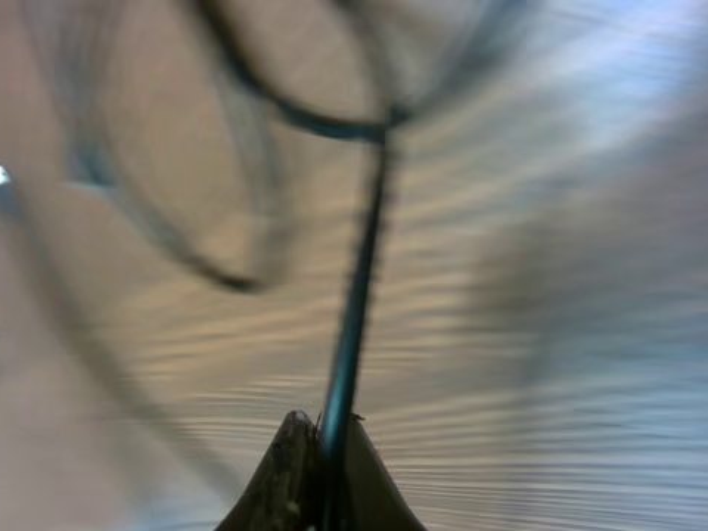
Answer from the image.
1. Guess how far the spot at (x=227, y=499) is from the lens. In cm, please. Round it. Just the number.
37
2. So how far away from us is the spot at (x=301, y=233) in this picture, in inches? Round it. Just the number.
7
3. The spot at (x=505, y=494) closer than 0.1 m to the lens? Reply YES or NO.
NO
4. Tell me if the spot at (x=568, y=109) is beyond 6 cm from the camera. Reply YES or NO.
YES
